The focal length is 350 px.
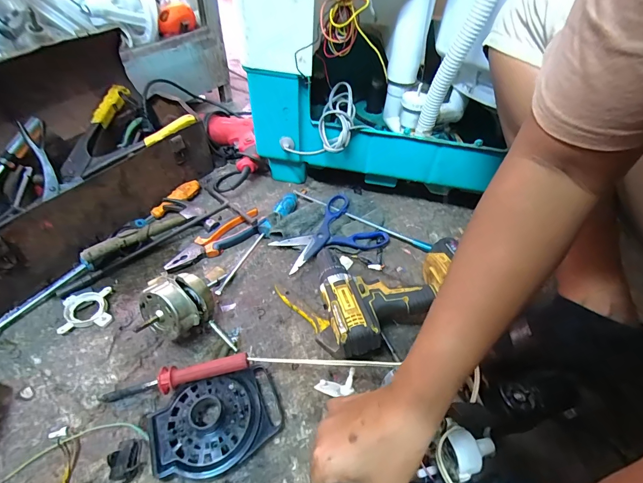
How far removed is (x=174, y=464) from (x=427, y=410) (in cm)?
28.3

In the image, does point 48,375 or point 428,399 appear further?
point 48,375

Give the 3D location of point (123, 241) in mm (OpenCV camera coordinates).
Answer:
(-303, 0, 535)

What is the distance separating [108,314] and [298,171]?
418 millimetres

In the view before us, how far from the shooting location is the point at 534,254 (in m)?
0.264

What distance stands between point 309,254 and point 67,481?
403 mm

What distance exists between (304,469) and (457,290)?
279 mm

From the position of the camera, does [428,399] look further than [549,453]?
No

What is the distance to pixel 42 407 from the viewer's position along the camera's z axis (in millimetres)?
420

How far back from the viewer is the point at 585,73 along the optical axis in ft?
0.692

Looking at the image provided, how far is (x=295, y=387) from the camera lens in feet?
1.495

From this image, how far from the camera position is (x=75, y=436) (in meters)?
0.396

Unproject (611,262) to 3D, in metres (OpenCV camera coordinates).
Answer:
(0.328, 0.024, 0.386)

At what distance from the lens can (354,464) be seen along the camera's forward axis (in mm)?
263

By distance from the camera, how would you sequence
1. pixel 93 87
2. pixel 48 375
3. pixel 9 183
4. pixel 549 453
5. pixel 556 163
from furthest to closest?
pixel 93 87 → pixel 9 183 → pixel 48 375 → pixel 549 453 → pixel 556 163

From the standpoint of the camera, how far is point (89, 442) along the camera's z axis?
40.1 centimetres

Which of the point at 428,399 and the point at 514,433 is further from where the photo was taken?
the point at 514,433

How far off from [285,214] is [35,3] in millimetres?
579

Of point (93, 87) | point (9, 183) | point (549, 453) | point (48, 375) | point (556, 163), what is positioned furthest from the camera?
point (93, 87)

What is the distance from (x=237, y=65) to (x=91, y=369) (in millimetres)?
1033

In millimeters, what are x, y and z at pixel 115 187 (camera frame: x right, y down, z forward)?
(-337, -89, 572)

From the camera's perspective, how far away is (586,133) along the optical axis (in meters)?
0.231

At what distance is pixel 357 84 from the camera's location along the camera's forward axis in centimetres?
77.7
